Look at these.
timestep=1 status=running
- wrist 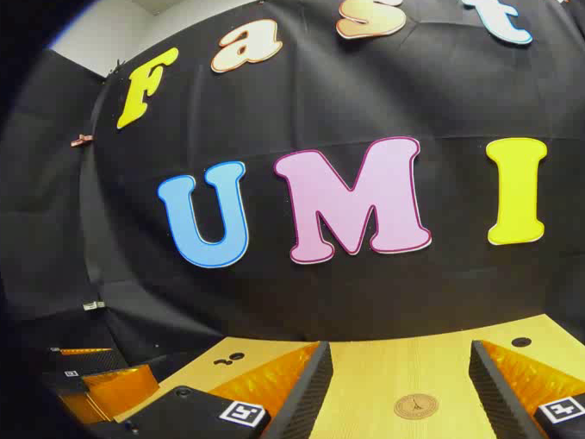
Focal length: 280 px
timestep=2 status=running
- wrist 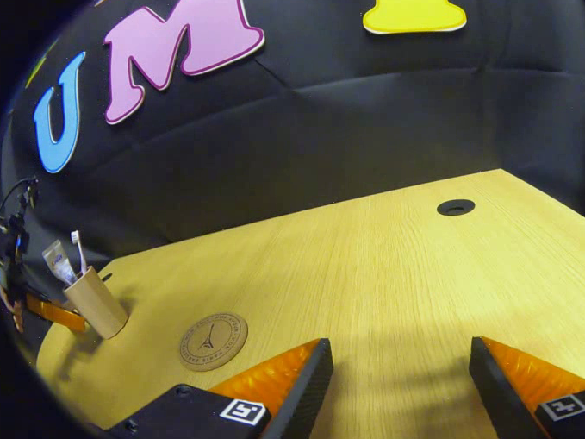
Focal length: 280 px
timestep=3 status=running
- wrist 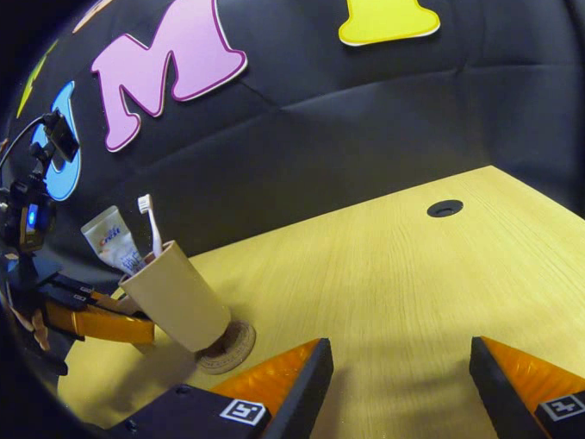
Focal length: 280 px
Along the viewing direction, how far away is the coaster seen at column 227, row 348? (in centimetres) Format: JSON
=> {"answer_cm": 26.0}
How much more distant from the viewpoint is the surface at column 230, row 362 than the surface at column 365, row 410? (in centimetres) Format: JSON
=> {"answer_cm": 10.4}
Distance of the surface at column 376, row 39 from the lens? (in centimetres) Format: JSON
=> {"answer_cm": 33.6}
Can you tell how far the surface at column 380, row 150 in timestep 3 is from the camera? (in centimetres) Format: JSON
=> {"answer_cm": 44.0}
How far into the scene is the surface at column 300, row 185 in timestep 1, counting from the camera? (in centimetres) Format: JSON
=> {"answer_cm": 68.0}
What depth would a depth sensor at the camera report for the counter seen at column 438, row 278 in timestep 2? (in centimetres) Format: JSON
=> {"answer_cm": 20.9}
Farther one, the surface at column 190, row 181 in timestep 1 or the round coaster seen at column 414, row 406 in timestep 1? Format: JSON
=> {"answer": "surface at column 190, row 181 in timestep 1"}
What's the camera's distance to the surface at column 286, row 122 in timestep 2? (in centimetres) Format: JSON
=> {"answer_cm": 42.6}
